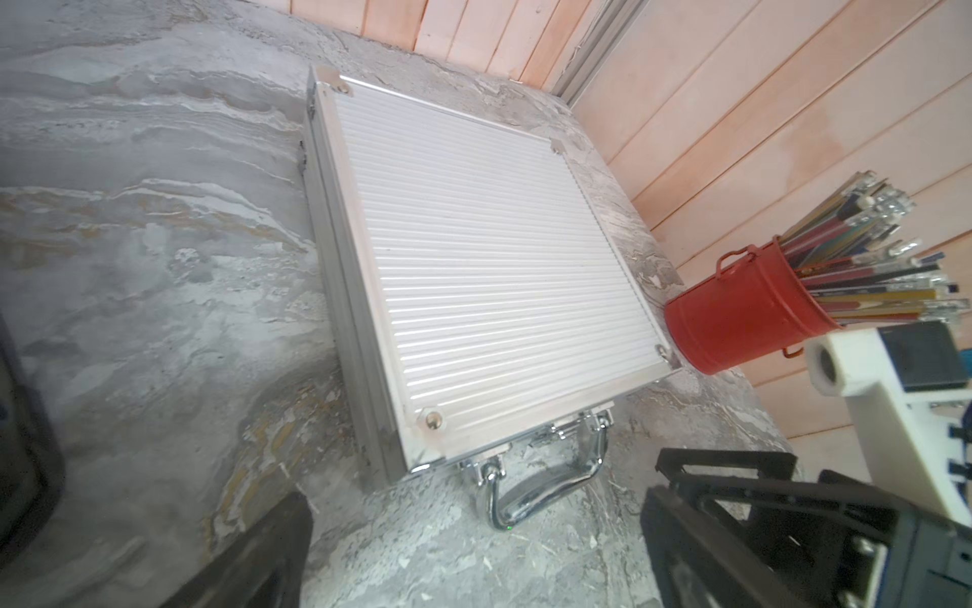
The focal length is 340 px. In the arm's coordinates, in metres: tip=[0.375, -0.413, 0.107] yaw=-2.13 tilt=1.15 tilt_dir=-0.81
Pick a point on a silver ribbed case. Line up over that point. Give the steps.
Silver ribbed case: at (489, 273)
Where the gripper would land: (386, 530)
Offset right in the image ≈ 0.019 m
Offset up in the image ≈ 0.105 m
Image right, in the arm's axes = (cos(yaw), sin(yaw)) = (cos(-2.13), sin(-2.13)) = (-0.531, -0.848)
Image up, in the arm's axes = (-sin(yaw), cos(yaw)) = (0.848, -0.531)
Move = offset right × image right + offset up × image up = 0.019 × (-0.531, -0.848) + 0.105 × (0.848, -0.531) = (0.079, -0.072) m
New position = tip + move = (0.375, -0.413) + (0.079, -0.072) = (0.454, -0.485) m
Length of the move = √(0.079² + (-0.072)²) = 0.107 m
Lined up before moving (within 0.02 m)? 0.107 ≥ 0.02, so no
